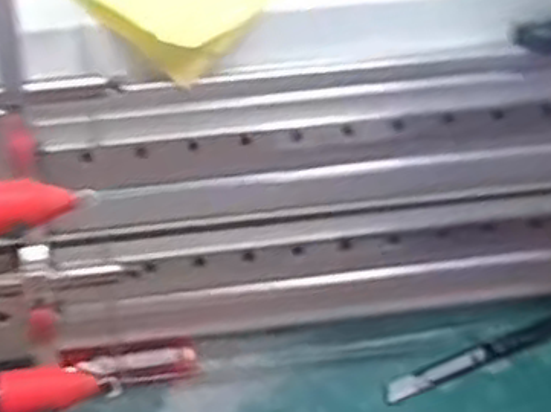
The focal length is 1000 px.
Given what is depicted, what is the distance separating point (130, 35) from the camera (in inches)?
18.08

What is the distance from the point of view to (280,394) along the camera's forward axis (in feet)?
1.76

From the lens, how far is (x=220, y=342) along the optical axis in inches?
21.72

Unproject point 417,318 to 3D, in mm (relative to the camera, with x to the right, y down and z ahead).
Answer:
(79, 64, 575)

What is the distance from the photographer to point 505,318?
0.58 metres

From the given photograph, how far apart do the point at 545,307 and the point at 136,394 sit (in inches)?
9.38

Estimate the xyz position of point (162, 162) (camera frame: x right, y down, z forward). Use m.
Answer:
(-0.053, -0.021, 0.471)

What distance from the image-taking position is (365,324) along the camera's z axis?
569mm

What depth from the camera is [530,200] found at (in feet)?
1.70

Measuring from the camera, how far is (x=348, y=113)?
489mm

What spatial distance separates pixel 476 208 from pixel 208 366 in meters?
0.16

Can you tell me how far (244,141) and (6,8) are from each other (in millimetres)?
151

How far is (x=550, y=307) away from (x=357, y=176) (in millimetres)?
164

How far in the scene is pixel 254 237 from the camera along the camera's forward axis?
0.49 m

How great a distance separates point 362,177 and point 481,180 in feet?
0.20

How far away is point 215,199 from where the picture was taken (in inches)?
19.06

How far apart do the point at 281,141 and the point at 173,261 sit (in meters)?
0.08

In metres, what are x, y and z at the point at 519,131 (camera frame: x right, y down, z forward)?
(0.117, -0.035, 0.508)
